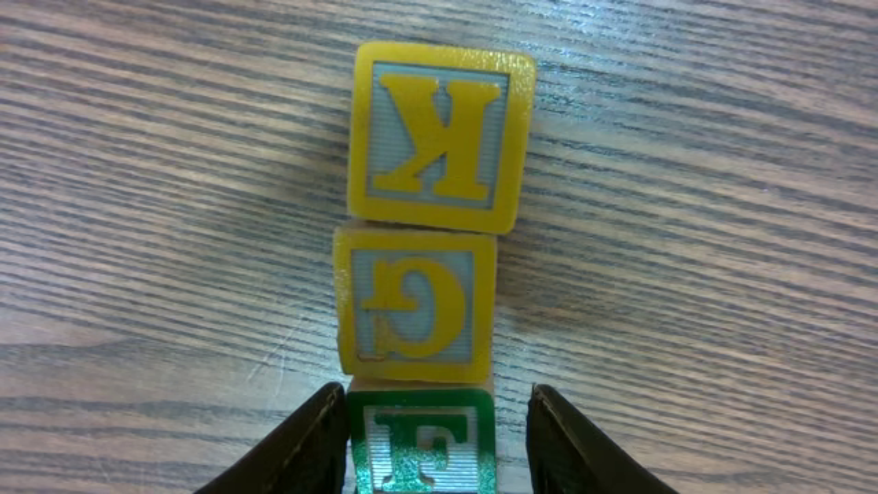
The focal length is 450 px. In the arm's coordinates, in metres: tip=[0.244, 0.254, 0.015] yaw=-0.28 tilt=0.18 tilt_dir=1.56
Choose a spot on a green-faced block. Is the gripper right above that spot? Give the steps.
Green-faced block: at (421, 430)
Going straight down, the gripper lands at: (434, 408)
Gap right in the picture: about -0.002 m
Gap up in the picture: about 0.000 m
Picture right, in the arm's axes = (cos(yaw), sin(yaw)) = (cos(-0.28), sin(-0.28)) = (0.961, -0.276)
Picture up, in the arm's axes = (-sin(yaw), cos(yaw)) = (0.276, 0.961)
Move = gap right * picture right + gap up * picture up = -0.002 * (0.961, -0.276) + 0.000 * (0.276, 0.961) = (-0.002, 0.001) m
New position = tip + move = (0.244, 0.254) + (-0.002, 0.001) = (0.242, 0.255) m
Distance to move = sqrt((-0.002)^2 + 0.001^2) = 0.002 m
Lined up (within 0.02 m)? 0.002 < 0.02, so yes
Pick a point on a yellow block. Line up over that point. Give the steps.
Yellow block: at (413, 273)
Going straight down, the gripper lands at: (434, 408)
Gap right in the picture: about -0.004 m
Gap up in the picture: about 0.032 m
Picture right, in the arm's axes = (cos(yaw), sin(yaw)) = (cos(-0.28), sin(-0.28)) = (0.961, -0.276)
Picture up, in the arm's axes = (-sin(yaw), cos(yaw)) = (0.276, 0.961)
Move = gap right * picture right + gap up * picture up = -0.004 * (0.961, -0.276) + 0.032 * (0.276, 0.961) = (0.005, 0.032) m
New position = tip + move = (0.244, 0.254) + (0.005, 0.032) = (0.249, 0.286) m
Distance to move = sqrt(0.005^2 + 0.032^2) = 0.032 m
Lined up to begin with (within 0.02 m)? 0.032 >= 0.02, so no
